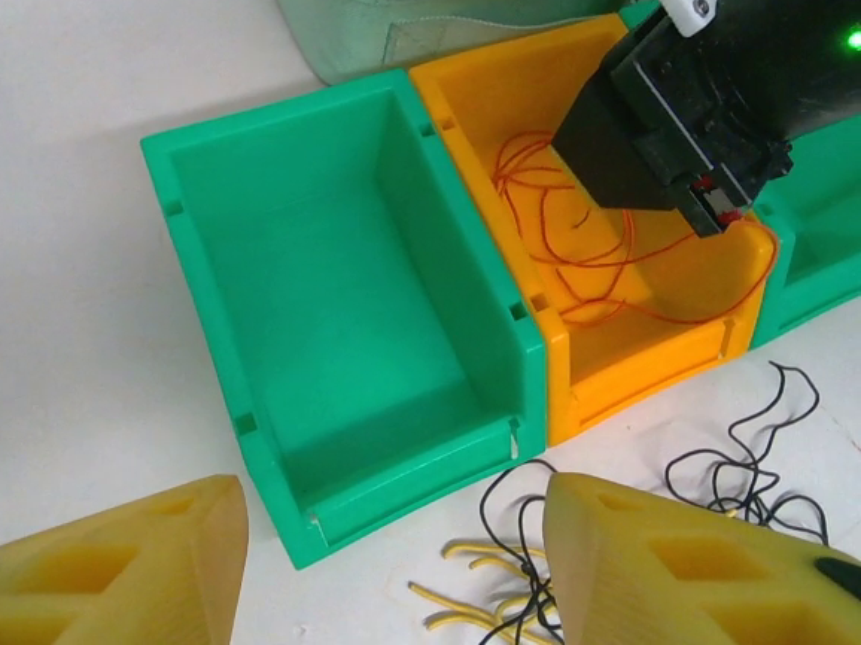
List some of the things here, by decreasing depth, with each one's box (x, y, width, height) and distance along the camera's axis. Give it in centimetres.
- green plastic bin: [752, 116, 109, 231]; 34.9 cm
- orange string: [492, 131, 287, 195]; 34.5 cm
- orange plastic bin: [411, 15, 364, 430]; 30.3 cm
- black string: [664, 362, 166, 183]; 29.9 cm
- green plastic bin: [142, 72, 403, 496]; 29.5 cm
- yellow string: [442, 541, 103, 18]; 27.0 cm
- black string: [478, 459, 87, 186]; 26.8 cm
- yellow string: [495, 596, 62, 27]; 26.6 cm

